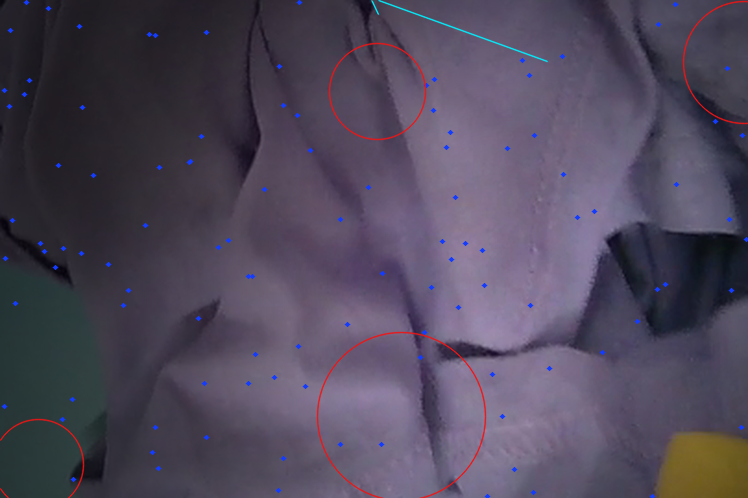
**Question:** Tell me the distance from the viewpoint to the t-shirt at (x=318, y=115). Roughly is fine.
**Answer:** approx. 140 millimetres

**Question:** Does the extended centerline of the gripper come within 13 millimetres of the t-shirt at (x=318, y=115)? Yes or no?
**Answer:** no

